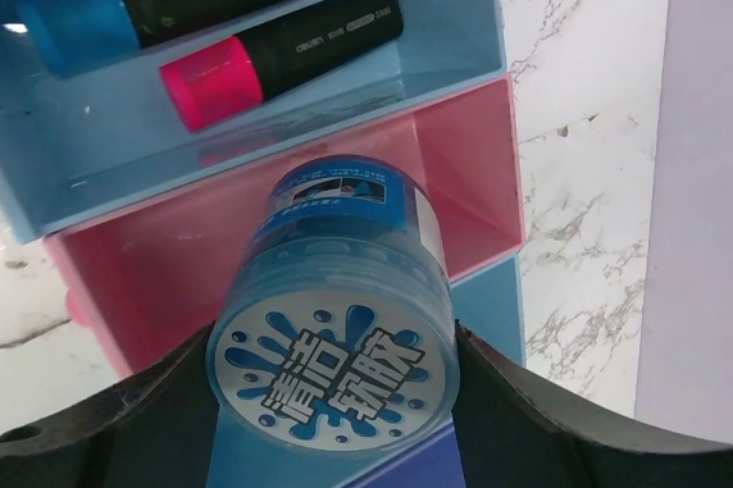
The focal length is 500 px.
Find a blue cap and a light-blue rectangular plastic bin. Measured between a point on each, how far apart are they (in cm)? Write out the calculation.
Blue cap: at (77, 19), depth ≈ 16.5 cm
Light-blue rectangular plastic bin: at (71, 150), depth ≈ 19.2 cm
Difference in the image plane ≈ 4.1 cm
Depth difference = 19.2 - 16.5 = 2.7 cm
Total distance = √(difference in the image plane² + depth difference²) = √(4.1² + 2.7²) = 4.9 cm
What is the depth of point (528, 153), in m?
0.30
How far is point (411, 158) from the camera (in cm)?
25.7
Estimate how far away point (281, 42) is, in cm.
19.6
